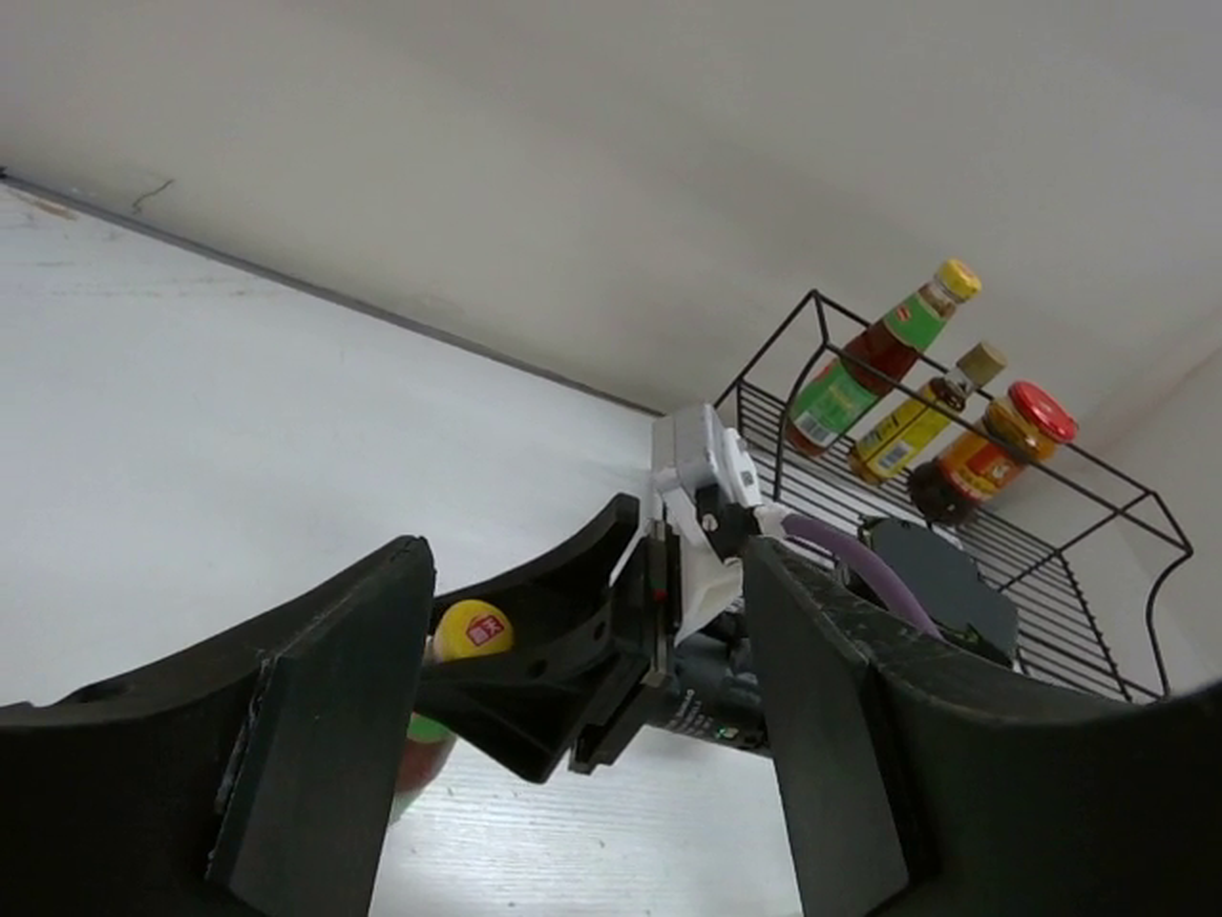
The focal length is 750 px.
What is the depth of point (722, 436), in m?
0.266
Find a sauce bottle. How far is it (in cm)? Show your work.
Position in the image: (842, 392)
Edge pixels: (792, 443), (967, 269)
Apparent size = √((967 − 792)² + (443 − 269)²) = 247 px
Real size ≈ 18.8 cm
Depth = focal length × real size ÷ apparent size = 750 × 18.8 ÷ 247 = 57.1 cm
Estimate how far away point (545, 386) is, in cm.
74.8
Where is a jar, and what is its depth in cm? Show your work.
Position in the image: (1028, 421)
Edge pixels: (968, 431), (1011, 483)
Apparent size = √((1011 − 968)² + (483 − 431)²) = 67 px
Real size ≈ 5.8 cm
Depth = focal length × real size ÷ apparent size = 750 × 5.8 ÷ 67 = 64.9 cm
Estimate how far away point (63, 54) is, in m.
0.535
